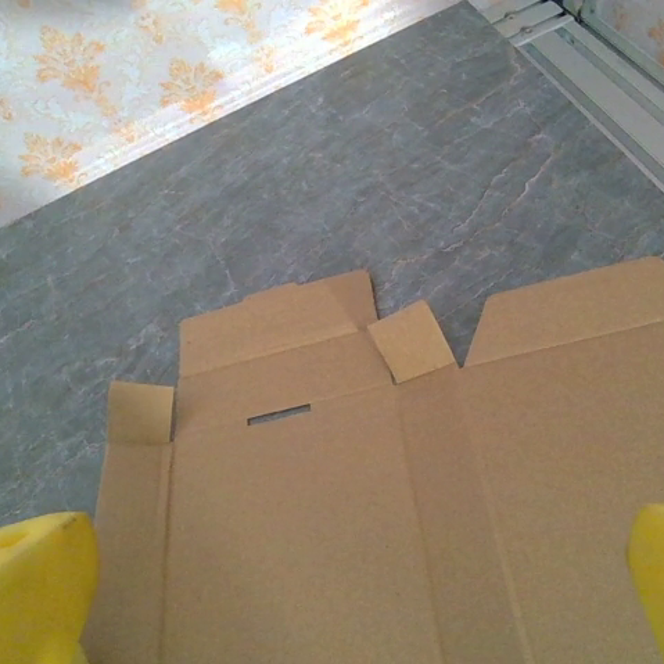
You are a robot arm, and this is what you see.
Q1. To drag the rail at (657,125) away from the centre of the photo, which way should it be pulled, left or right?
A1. right

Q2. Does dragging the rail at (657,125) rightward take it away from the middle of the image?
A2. yes

